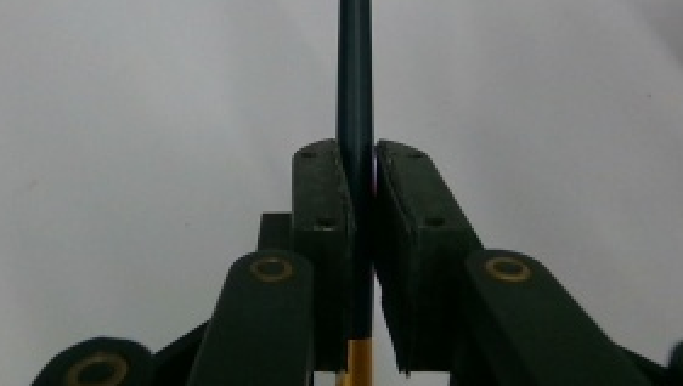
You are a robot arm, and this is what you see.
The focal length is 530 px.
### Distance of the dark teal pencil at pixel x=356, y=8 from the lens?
3.5in.

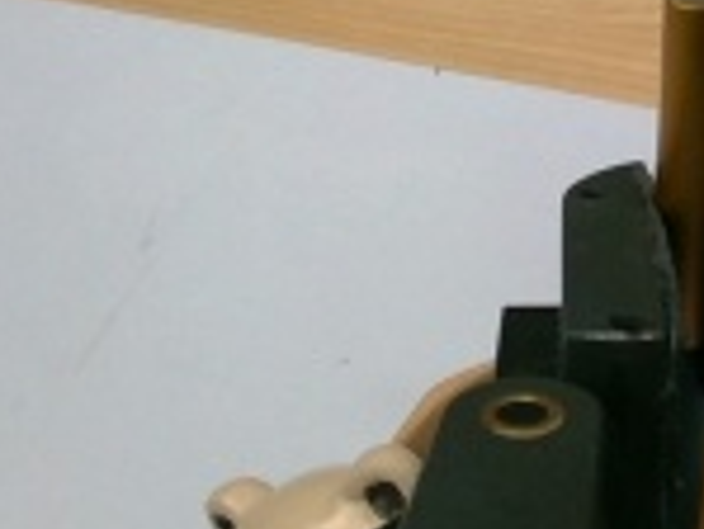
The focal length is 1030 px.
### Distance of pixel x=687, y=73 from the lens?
3.4in.

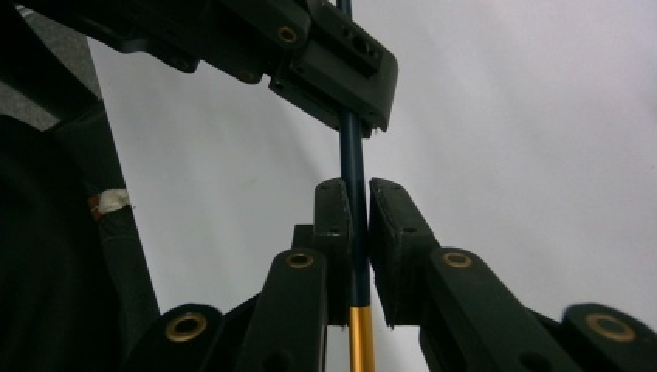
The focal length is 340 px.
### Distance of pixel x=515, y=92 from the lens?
7.3in.

